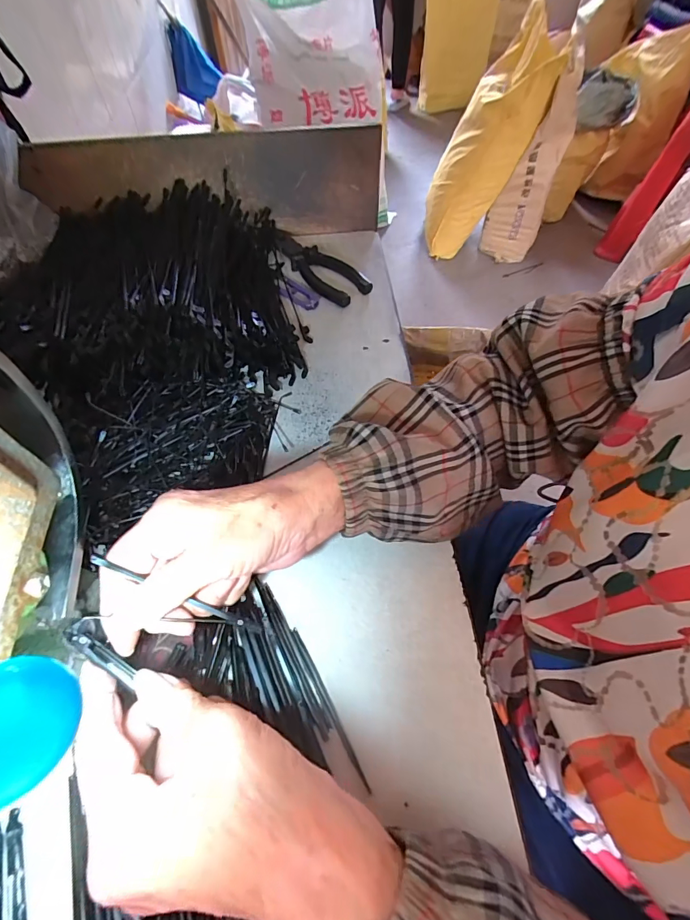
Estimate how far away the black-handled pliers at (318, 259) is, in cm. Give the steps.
Opposite edges: (276, 233), (372, 288)
True size across the line of sight: about 13.2 cm
Apparent size = sqrt((372 - 276)^2 + (288 - 233)^2) = 111 px
Focal length: about 410 px
Distance = focal length * true size / apparent size = 410 * 13.2 / 111 = 48.8 cm
